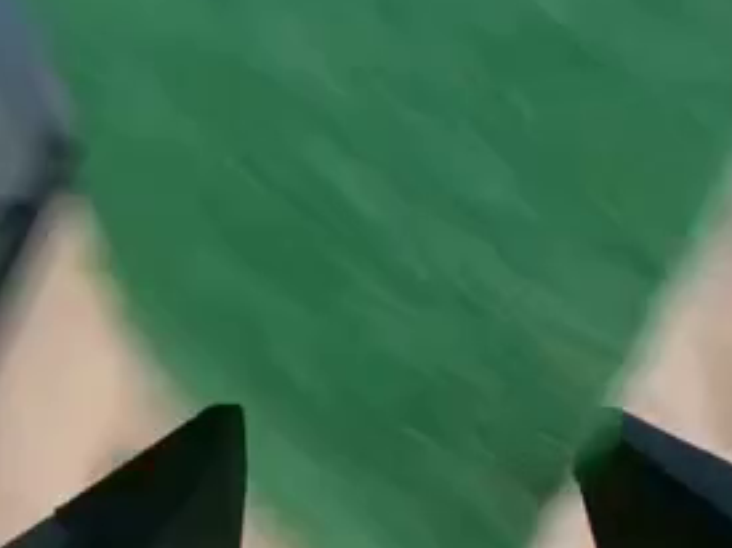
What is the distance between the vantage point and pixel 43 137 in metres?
0.372

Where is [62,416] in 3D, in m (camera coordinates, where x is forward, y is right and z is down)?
(0.272, -0.098, 0.046)

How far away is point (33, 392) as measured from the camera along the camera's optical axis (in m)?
0.279

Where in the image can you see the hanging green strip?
(403, 158)

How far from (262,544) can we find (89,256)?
0.449 ft

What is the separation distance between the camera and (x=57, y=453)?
0.863ft

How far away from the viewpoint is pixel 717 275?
311 mm

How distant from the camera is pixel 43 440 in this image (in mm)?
266

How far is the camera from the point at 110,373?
0.931 ft

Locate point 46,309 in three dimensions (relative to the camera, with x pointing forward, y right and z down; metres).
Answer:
(0.303, -0.114, 0.013)

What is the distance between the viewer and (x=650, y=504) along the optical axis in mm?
87

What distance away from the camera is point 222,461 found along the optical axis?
0.292ft

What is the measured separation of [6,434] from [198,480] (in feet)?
0.698
